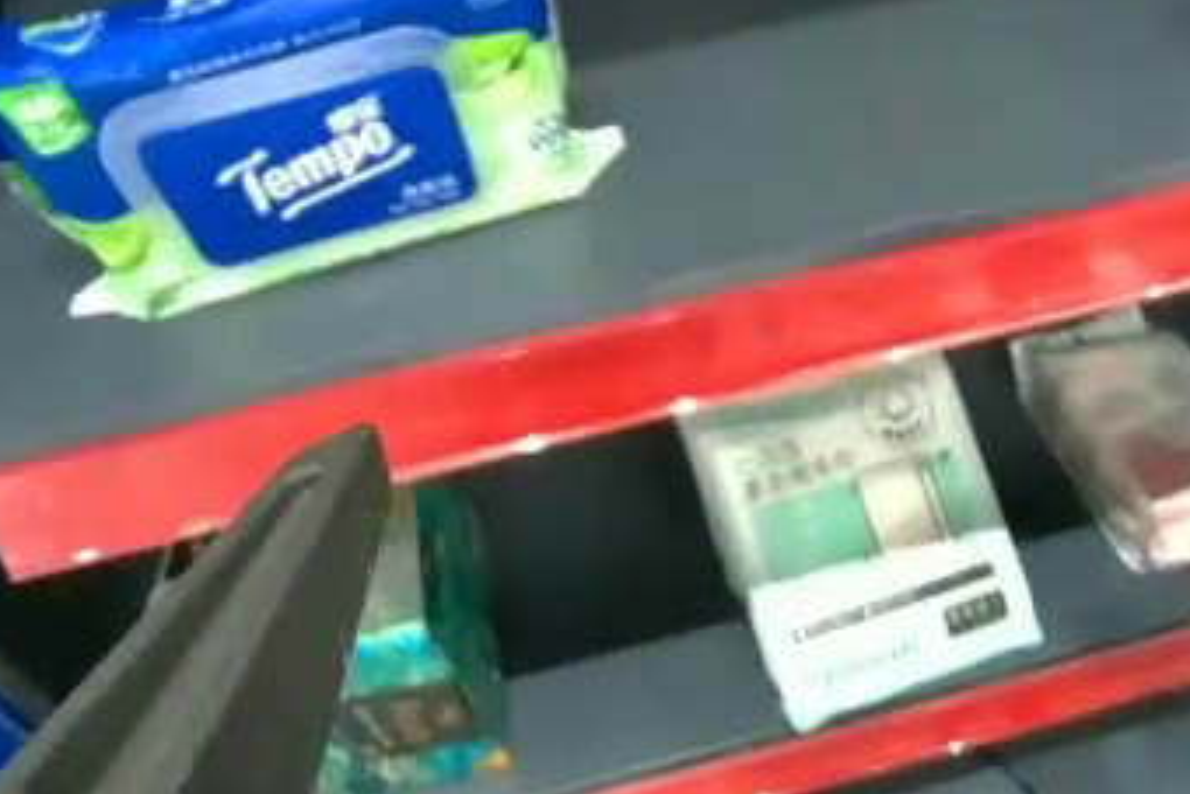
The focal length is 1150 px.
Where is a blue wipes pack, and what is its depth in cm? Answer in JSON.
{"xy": [288, 117], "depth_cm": 35.9}
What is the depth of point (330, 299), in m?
0.409
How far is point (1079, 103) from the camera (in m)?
0.445
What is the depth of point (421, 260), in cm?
41.6
